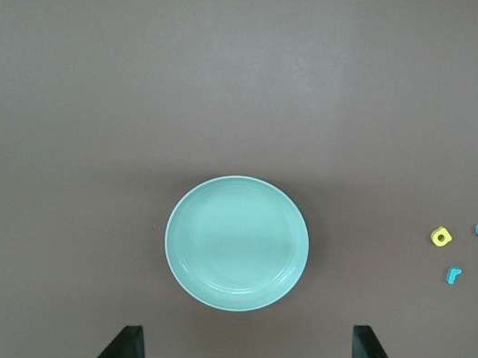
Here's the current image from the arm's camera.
### what's the side-to-side gap from the fingers to the plate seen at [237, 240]
Use a full sentence.
The left/right gap between the gripper fingers and the plate measures 4.0cm left.

### Would the gripper still be short of the plate after advancing 70cm in the direction it points?
no

